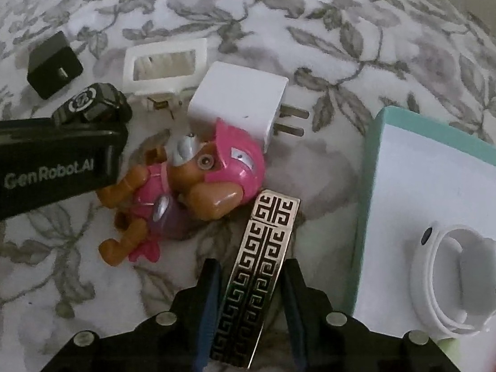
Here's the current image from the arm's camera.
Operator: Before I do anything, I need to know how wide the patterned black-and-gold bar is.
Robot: 1.8 cm.
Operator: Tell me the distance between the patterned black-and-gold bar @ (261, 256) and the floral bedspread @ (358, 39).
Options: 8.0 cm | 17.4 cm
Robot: 17.4 cm
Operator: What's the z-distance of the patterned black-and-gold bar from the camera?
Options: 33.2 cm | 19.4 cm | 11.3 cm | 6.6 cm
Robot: 11.3 cm
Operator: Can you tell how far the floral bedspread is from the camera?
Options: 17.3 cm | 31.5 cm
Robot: 17.3 cm
